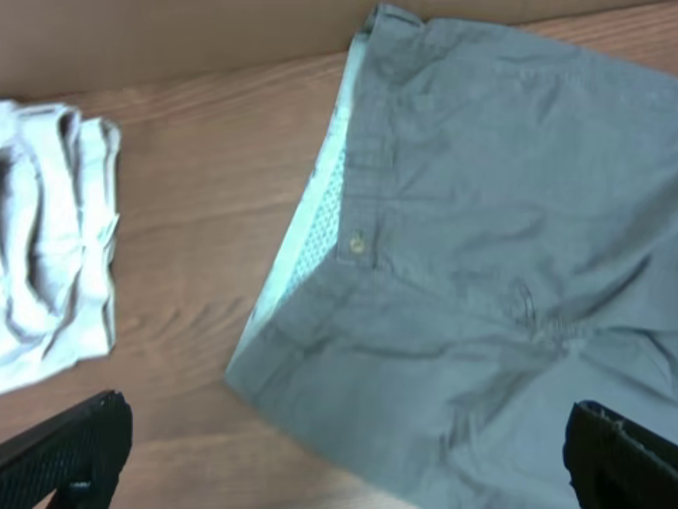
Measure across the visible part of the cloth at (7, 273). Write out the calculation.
Actual size ≈ 27.7 cm
Edge pixels: (7, 102), (7, 389)
Apparent size = 389 − 102 = 287 px
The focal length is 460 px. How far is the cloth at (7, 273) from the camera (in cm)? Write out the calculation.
Depth = focal length × actual size ÷ apparent size = 460 × 27.7 ÷ 287 = 44.4 cm
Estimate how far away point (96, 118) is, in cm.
49.4
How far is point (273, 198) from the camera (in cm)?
47.9
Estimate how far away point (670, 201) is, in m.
0.484
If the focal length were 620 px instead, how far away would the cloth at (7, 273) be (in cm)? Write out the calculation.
Depth = focal length × actual size ÷ apparent size = 620 × 27.7 ÷ 287 = 59.8 cm
